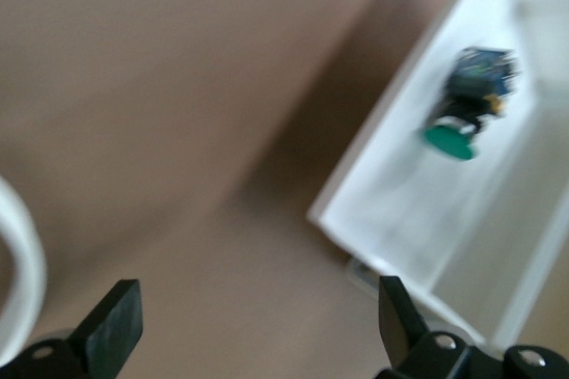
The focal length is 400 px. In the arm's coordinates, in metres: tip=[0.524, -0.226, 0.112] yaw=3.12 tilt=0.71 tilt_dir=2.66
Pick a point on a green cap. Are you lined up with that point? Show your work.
Green cap: at (446, 139)
Where the gripper would land if lowered straight down: (155, 180)
Error right in the picture ≈ 0.180 m
Error up in the picture ≈ 0.007 m
Picture right, in the arm's axes = (cos(yaw), sin(yaw)) = (cos(3.12), sin(3.12)) = (-1.000, 0.022)
Picture up, in the arm's axes = (-sin(yaw), cos(yaw)) = (-0.022, -1.000)
Move = error right × picture right + error up × picture up = 0.180 × (-1.000, 0.022) + 0.007 × (-0.022, -1.000) = (-0.180, -0.003) m
Goal = tip + move = (0.524, -0.226) + (-0.180, -0.003) = (0.344, -0.229) m
Distance to move = √((-0.180)² + (-0.003)²) = 0.180 m
Lined up (within 0.02 m)? 0.180 ≥ 0.02, so no
